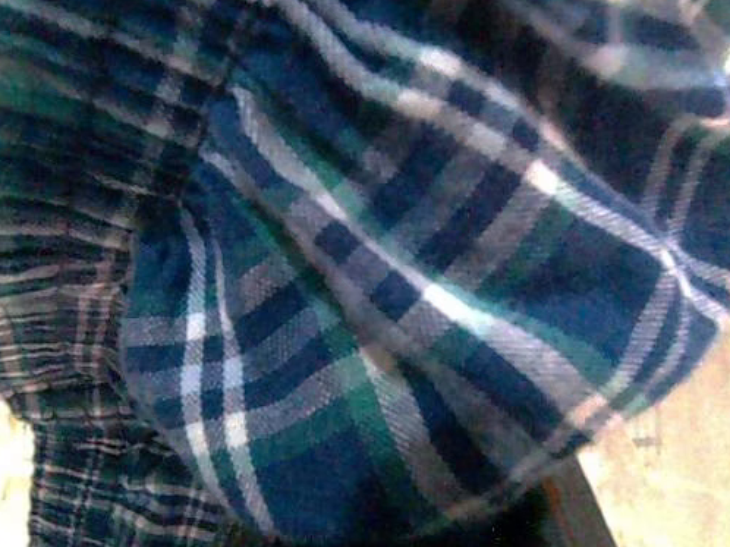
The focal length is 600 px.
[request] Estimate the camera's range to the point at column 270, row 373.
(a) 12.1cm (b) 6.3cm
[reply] (b)
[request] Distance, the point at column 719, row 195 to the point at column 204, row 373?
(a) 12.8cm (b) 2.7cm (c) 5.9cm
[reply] (c)
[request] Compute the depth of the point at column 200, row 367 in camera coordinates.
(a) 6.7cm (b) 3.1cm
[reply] (a)
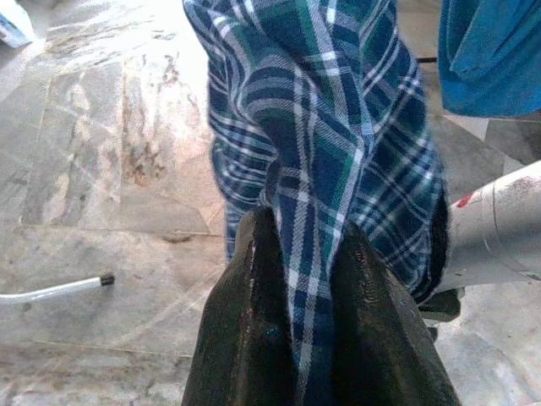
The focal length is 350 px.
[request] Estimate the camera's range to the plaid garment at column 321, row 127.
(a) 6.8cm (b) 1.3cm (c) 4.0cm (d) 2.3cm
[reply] (a)
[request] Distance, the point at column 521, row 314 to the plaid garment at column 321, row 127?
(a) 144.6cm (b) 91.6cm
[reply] (b)
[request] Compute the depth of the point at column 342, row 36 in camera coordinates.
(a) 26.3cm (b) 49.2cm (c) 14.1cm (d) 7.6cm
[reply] (d)
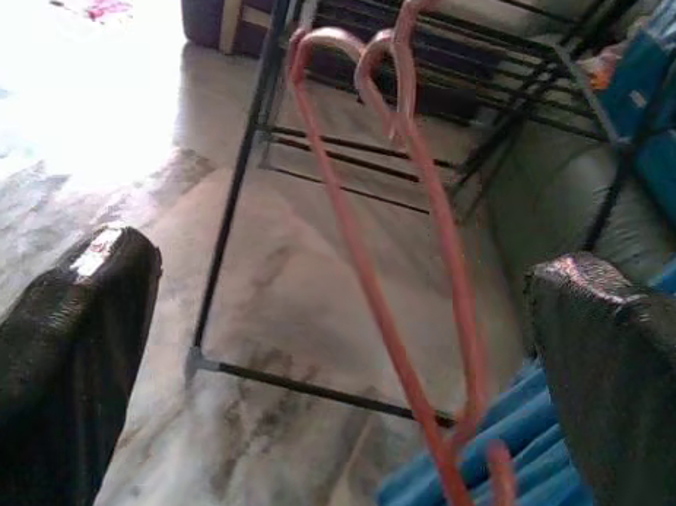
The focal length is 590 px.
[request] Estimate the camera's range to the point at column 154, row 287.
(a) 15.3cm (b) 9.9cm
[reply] (b)
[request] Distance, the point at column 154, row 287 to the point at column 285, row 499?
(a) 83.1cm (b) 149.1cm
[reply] (a)
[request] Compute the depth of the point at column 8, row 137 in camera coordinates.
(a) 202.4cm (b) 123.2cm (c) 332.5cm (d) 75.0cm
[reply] (b)
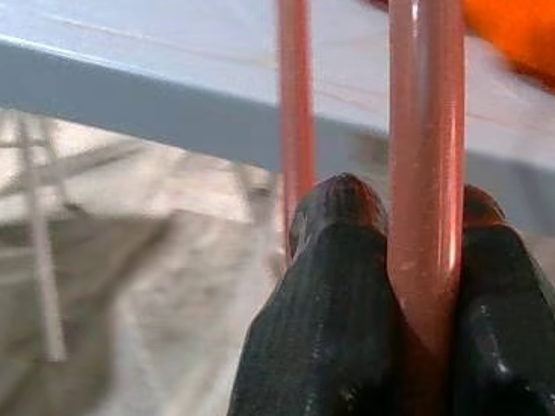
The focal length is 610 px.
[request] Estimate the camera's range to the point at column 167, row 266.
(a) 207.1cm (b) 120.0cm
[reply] (b)
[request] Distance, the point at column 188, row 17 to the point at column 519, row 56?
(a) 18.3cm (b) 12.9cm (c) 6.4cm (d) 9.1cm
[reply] (a)
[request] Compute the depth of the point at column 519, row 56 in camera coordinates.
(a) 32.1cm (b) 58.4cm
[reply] (a)
